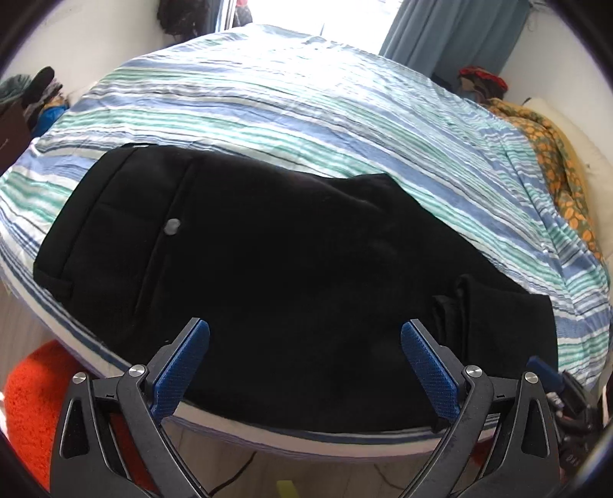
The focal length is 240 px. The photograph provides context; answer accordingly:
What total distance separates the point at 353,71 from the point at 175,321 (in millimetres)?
866

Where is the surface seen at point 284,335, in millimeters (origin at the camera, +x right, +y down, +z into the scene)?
(-11, 49, 134)

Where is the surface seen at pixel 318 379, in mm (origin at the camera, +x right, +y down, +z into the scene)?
(9, 79, 132)

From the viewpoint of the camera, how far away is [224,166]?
0.180 m

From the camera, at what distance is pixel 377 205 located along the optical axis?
0.696ft

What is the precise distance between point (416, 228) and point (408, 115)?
46.0 cm

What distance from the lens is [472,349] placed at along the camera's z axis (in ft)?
0.536

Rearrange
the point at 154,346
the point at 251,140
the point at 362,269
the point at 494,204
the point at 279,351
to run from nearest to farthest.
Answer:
the point at 154,346 → the point at 279,351 → the point at 362,269 → the point at 251,140 → the point at 494,204

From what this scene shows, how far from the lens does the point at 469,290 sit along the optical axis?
0.199 meters

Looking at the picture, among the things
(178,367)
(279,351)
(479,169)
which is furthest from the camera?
(479,169)

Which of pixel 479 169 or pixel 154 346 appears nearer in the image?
pixel 154 346

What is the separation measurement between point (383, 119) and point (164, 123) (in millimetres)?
394

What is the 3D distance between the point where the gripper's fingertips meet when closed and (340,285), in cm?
4.2

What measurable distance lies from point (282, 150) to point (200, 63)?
0.397 meters

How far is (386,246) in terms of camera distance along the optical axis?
0.628 feet

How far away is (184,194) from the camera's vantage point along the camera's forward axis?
156mm

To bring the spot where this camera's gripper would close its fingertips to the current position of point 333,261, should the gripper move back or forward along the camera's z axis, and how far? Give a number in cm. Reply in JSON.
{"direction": "forward", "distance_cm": 3.8}

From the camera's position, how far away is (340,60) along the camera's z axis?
0.681 metres

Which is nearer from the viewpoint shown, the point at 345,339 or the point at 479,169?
the point at 345,339

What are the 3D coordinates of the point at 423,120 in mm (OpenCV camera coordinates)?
(339, -376, 527)

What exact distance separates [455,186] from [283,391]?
0.418m

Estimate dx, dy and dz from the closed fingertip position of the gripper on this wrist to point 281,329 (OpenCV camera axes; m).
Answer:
(-0.013, 0.011, 0.004)

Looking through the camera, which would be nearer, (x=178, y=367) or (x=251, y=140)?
(x=178, y=367)

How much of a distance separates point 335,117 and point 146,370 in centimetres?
39.9

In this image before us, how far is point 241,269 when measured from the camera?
144 millimetres

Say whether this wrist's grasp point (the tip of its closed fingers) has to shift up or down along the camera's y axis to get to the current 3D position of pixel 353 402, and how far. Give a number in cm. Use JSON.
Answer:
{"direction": "down", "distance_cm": 6.3}

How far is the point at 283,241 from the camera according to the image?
16.3 cm
